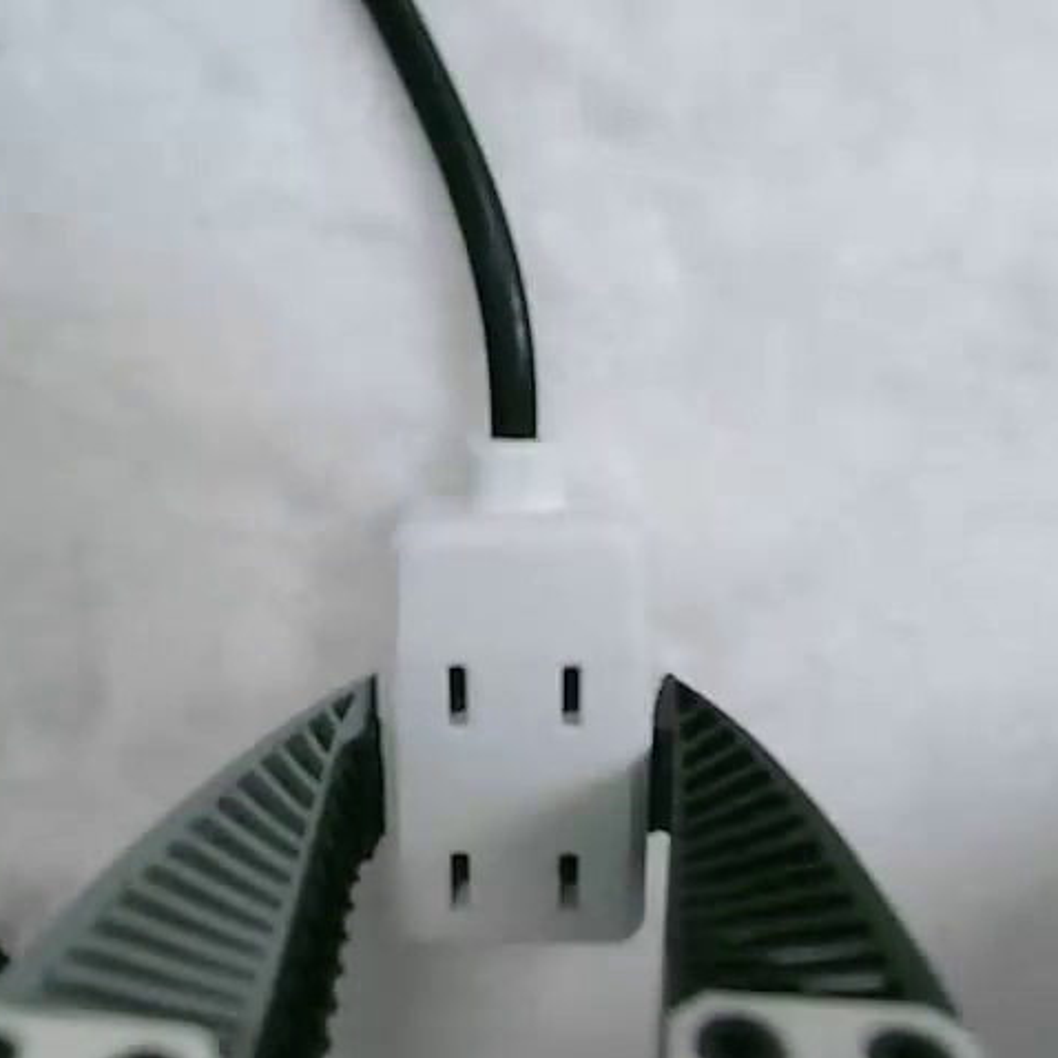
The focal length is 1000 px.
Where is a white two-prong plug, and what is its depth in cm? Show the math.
Position in the image: (519, 729)
Endpoints: (393, 688), (650, 696)
Size in the image = sqrt((650 - 393)^2 + (696 - 688)^2) = 257 px
Physical size ≈ 2.8 cm
Distance = focal length * physical size / size in the image = 1000 * 2.8 / 257 = 10.9 cm
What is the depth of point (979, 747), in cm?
12.7
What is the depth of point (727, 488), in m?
0.12
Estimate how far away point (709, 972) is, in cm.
8.3
